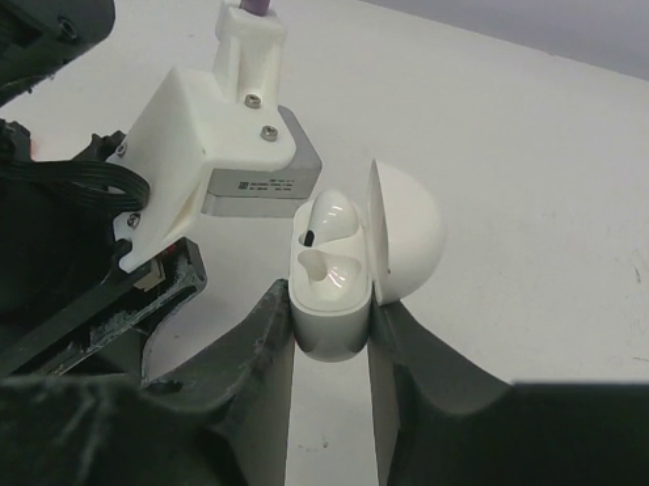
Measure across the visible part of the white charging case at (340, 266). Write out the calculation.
Real span ≈ 4.5 cm
Opposite edges: (294, 316), (420, 183)
Apparent span = sqrt((420 - 294)^2 + (316 - 183)^2) = 183 px
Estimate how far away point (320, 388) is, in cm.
28.0
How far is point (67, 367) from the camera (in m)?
0.190
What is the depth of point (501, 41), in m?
0.565
